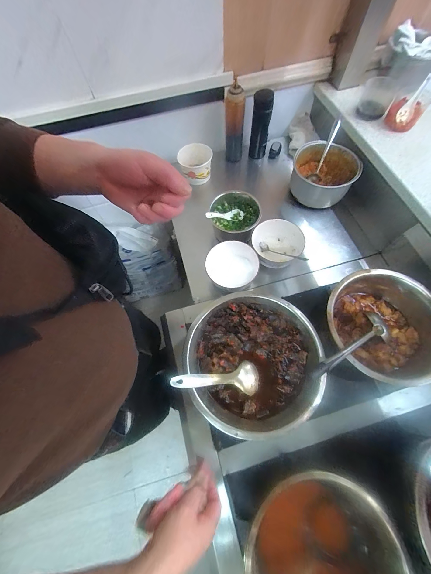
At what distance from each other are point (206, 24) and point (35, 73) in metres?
0.46

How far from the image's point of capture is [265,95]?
2.347 feet

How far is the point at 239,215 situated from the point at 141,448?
1.21m

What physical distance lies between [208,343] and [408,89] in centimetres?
94.1

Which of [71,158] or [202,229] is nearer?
[71,158]

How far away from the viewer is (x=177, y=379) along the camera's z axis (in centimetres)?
48.6

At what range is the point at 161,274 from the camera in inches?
53.76

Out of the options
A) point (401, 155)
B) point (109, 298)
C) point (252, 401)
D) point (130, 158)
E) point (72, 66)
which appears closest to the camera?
point (130, 158)

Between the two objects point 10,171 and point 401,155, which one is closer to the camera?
point 10,171

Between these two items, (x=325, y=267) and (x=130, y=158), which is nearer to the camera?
(x=130, y=158)

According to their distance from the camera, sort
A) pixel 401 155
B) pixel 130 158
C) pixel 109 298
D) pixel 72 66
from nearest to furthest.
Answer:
pixel 130 158 < pixel 109 298 < pixel 72 66 < pixel 401 155

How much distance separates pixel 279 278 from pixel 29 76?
86.7cm

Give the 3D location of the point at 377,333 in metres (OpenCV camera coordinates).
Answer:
(0.364, 0.106, 0.529)

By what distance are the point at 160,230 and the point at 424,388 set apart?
1101 mm

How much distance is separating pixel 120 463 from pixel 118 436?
930mm

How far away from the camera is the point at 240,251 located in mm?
669

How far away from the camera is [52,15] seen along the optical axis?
549mm

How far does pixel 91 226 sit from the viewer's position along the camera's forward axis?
1.109 feet

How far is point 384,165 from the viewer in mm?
677

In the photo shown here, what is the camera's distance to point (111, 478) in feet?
3.63

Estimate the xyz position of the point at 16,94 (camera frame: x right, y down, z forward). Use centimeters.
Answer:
(-53.7, -52.0, 63.3)

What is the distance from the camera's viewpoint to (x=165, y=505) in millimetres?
367

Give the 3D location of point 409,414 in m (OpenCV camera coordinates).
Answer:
(0.451, 0.296, 0.545)
